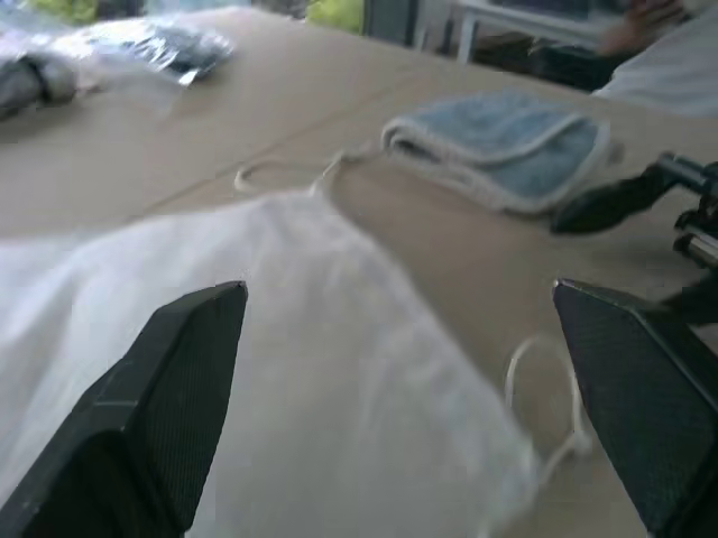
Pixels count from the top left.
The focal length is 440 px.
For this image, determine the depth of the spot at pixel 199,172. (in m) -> The spot at pixel 199,172 sits about 0.297 m away.
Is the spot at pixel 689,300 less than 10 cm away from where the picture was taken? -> no
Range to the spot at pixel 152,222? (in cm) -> Its depth is about 24.5 cm.
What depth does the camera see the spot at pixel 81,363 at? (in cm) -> It's roughly 17.5 cm from the lens.
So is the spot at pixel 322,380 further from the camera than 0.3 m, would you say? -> no
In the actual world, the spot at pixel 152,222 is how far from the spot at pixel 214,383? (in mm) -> ~191 mm
